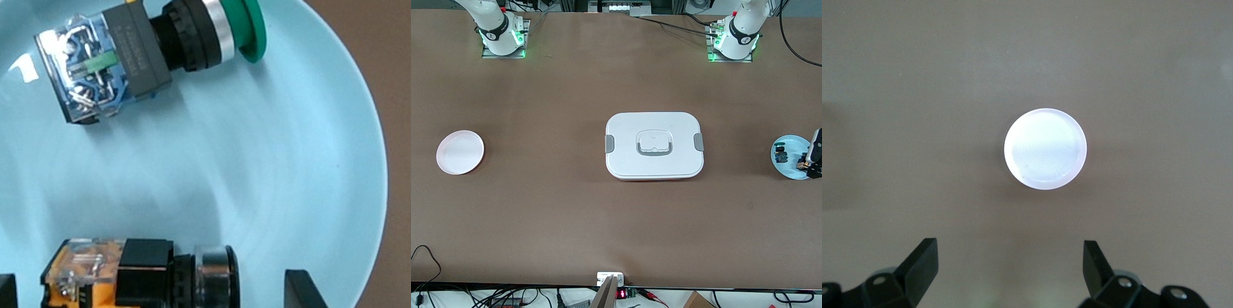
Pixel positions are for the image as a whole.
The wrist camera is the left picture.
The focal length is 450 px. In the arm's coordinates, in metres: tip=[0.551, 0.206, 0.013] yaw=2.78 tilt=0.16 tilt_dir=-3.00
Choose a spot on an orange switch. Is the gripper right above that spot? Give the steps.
Orange switch: at (137, 301)
Spot straight below the gripper: (153, 280)
Offset right in the image: about -0.006 m
Offset up in the image: about -0.002 m
Image right, in the arm's axes = (cos(yaw), sin(yaw)) = (cos(2.78), sin(2.78)) = (-0.935, 0.354)
Image up, in the arm's axes = (-sin(yaw), cos(yaw)) = (-0.354, -0.935)
Move = offset right * image right + offset up * image up = -0.006 * (-0.935, 0.354) + (-0.002) * (-0.354, -0.935) = (0.006, 0.000) m
Target = tip + move = (0.551, 0.206) + (0.006, 0.000) = (0.557, 0.206) m
Distance to move = sqrt(0.006^2 + 0.000^2) = 0.006 m
Lined up (within 0.02 m)? 0.006 < 0.02, so yes
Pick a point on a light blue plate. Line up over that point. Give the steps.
Light blue plate: at (295, 164)
Spot straight below the gripper: (153, 280)
Offset right in the image: about 0.064 m
Offset up in the image: about 0.037 m
Image right, in the arm's axes = (cos(yaw), sin(yaw)) = (cos(2.78), sin(2.78)) = (-0.935, 0.354)
Image up, in the arm's axes = (-sin(yaw), cos(yaw)) = (-0.354, -0.935)
Move = offset right * image right + offset up * image up = 0.064 * (-0.935, 0.354) + 0.037 * (-0.354, -0.935) = (-0.073, -0.012) m
Target = tip + move = (0.551, 0.206) + (-0.073, -0.012) = (0.478, 0.194) m
Distance to move = sqrt((-0.073)^2 + (-0.012)^2) = 0.074 m
Already lined up (within 0.02 m)? 0.074 >= 0.02, so no
